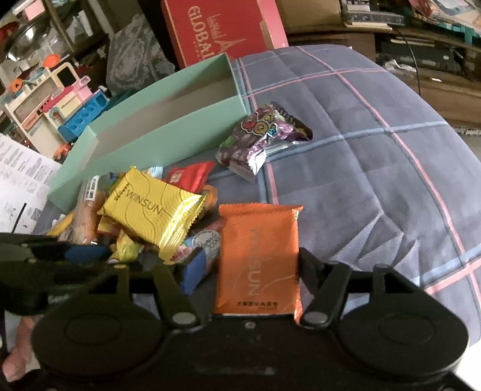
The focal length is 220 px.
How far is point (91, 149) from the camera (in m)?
0.433
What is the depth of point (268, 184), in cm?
21.7
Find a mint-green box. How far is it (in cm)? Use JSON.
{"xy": [156, 113], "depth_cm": 42.7}
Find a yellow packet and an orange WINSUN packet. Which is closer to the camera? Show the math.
Yellow packet: at (159, 210), depth: about 19.2 cm
Orange WINSUN packet: at (258, 281), depth: about 12.2 cm
Compare the depths: 12.2 < 19.2
Closer to the camera: orange WINSUN packet
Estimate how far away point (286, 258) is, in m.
0.125
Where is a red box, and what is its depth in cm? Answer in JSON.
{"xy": [204, 29], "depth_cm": 51.1}
